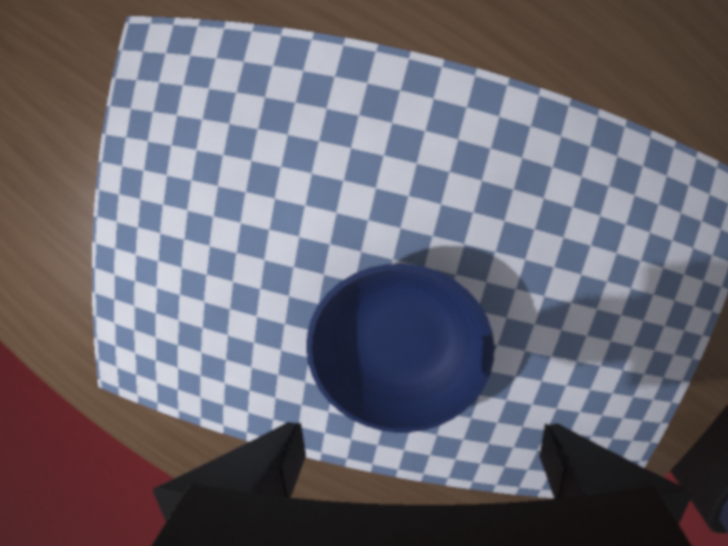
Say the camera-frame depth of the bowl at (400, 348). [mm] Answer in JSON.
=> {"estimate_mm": 237}
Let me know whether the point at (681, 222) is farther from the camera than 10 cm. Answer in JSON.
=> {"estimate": true}
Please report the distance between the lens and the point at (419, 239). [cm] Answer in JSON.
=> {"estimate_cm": 22.4}
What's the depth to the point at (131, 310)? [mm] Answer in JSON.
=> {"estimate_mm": 257}
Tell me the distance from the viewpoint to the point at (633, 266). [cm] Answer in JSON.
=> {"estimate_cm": 21.3}
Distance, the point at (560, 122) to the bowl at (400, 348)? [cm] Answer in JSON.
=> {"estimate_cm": 14.7}
